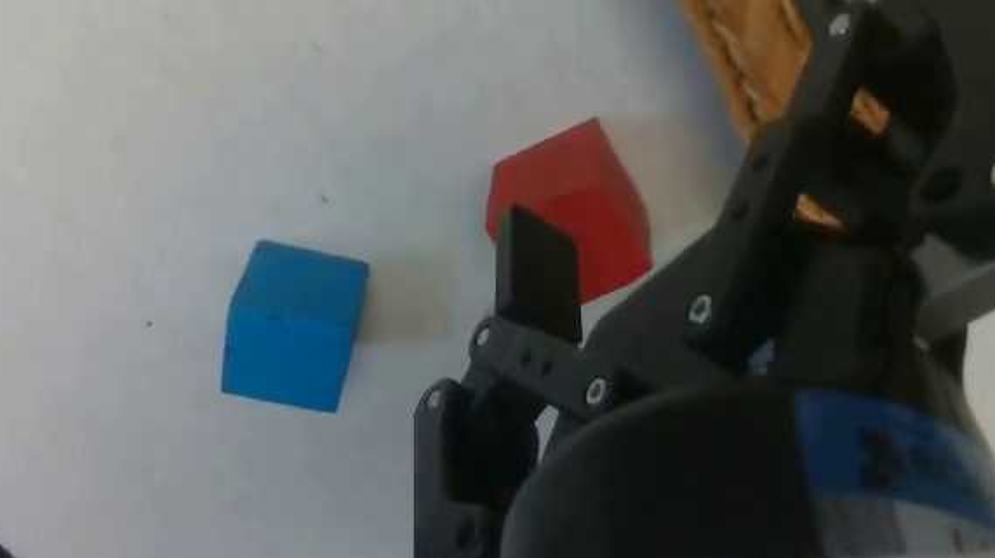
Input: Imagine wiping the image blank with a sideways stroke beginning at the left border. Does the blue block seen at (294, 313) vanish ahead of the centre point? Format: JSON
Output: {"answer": "yes"}
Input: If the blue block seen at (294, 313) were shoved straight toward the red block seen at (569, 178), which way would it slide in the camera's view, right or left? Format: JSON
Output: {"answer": "right"}
